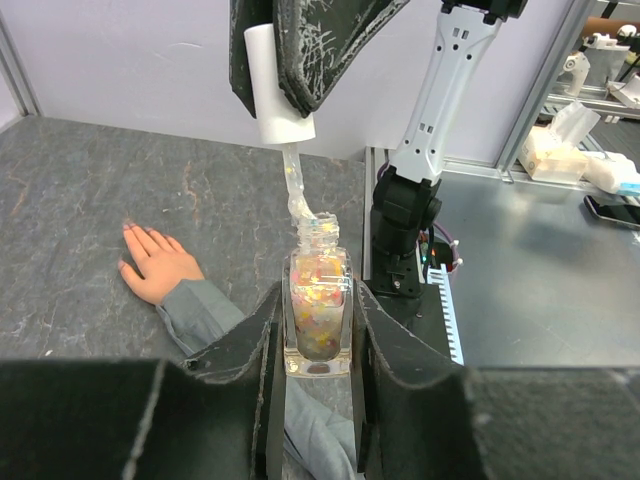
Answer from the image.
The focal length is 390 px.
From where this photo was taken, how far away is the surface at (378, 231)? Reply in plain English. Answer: About 58.9 centimetres.
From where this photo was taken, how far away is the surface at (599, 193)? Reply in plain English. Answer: About 81.3 centimetres.
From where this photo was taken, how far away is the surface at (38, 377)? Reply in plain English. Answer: About 3.3 centimetres.
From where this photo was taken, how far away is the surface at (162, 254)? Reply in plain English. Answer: About 52.4 centimetres.
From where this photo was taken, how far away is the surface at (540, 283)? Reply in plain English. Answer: About 60.3 centimetres.
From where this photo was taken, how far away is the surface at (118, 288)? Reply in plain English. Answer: About 51.2 centimetres.
